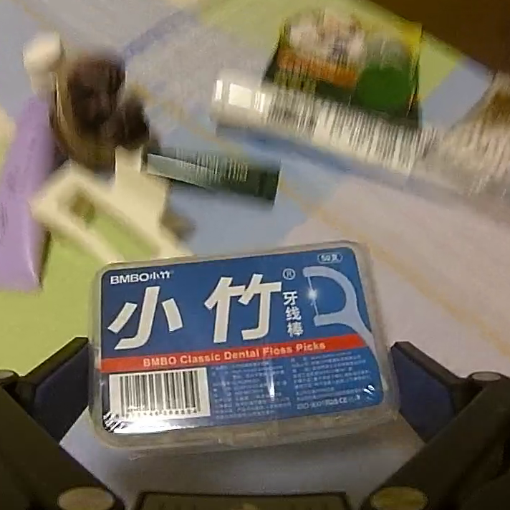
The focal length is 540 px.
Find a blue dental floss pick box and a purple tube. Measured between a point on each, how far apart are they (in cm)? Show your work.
Blue dental floss pick box: at (236, 334), depth ~ 14.1 cm
Purple tube: at (8, 212), depth ~ 25.8 cm
Offset in the image plane ~ 12.5 cm
Depth offset = 25.8 - 14.1 = 11.7 cm
Straight-line distance = sqrt(offset in the image plane**2 + depth offset**2) = sqrt(12.5**2 + 11.7**2) = 17.1 cm
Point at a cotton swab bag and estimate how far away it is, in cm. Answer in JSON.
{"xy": [504, 135], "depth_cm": 23.8}
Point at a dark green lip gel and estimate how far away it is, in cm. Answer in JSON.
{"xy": [215, 173], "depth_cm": 26.9}
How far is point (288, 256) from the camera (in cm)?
15.3
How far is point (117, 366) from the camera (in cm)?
13.7
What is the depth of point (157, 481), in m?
0.20
